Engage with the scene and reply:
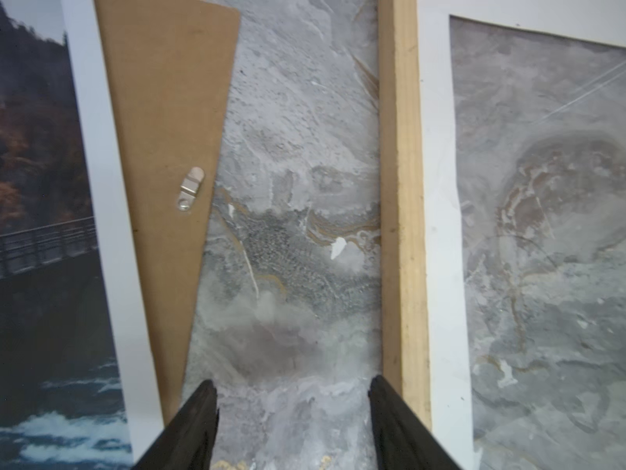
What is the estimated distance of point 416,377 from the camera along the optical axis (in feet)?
0.42

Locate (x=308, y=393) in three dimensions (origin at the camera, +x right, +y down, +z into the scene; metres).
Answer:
(-0.003, 0.077, 0.135)

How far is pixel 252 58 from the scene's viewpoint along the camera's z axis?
0.16 m

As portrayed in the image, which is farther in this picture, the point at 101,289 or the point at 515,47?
the point at 515,47

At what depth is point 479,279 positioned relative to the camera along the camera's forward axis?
0.16 metres

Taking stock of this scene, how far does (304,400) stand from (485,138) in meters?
0.18

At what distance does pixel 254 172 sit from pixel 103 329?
0.344 ft

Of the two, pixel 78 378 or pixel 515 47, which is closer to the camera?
pixel 78 378

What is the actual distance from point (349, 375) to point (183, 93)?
17.0 centimetres

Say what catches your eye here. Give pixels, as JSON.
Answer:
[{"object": "small metal hanger", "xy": [191, 193]}]

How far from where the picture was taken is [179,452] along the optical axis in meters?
0.06

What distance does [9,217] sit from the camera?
116mm

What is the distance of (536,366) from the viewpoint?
162 mm

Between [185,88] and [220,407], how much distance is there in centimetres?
15.9

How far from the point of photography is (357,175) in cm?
15.9

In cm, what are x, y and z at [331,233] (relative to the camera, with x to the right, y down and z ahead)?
(1.0, 0.0, 15.0)

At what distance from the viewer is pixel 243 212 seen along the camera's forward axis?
14.2 centimetres
